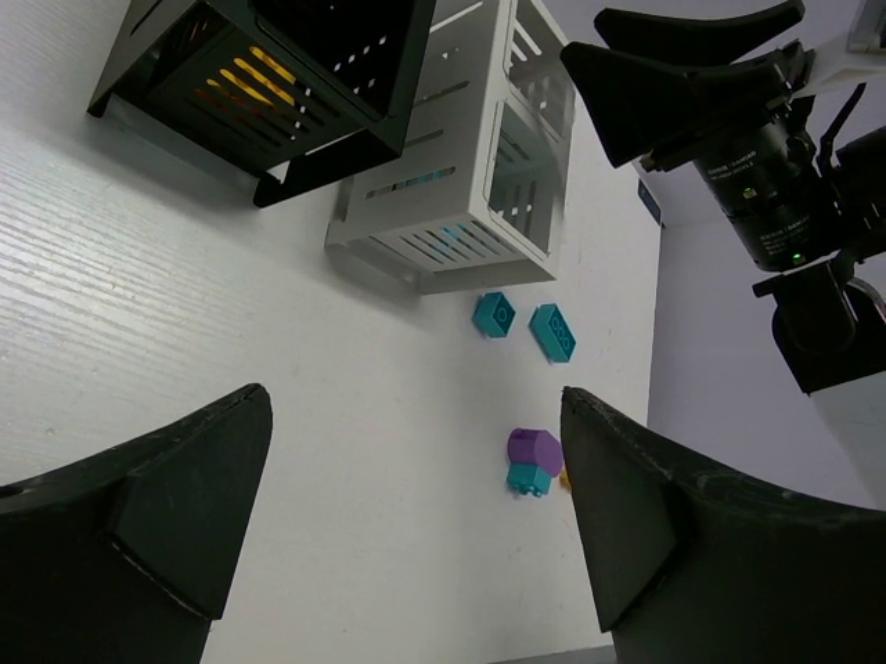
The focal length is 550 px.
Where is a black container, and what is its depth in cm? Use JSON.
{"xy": [306, 83], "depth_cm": 23.2}
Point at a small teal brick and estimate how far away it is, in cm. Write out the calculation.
Position in the image: (548, 325)
Edges: (538, 307), (567, 361)
Apparent span = √((567 - 538)² + (361 - 307)²) = 61 px
Physical span ≈ 7.1 cm
Depth = focal length · physical span / apparent span = 550 · 7.1 / 61 = 64.0 cm
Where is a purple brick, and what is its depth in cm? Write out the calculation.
Position in the image: (530, 446)
Edges: (532, 463), (543, 431)
Apparent span = √((543 - 532)² + (463 - 431)²) = 34 px
Physical span ≈ 3.5 cm
Depth = focal length · physical span / apparent span = 550 · 3.5 / 34 = 56.6 cm
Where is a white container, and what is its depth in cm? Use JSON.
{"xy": [460, 215], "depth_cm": 31.4}
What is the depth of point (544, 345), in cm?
60.9
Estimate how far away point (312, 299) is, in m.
0.38
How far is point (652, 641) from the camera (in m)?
0.09
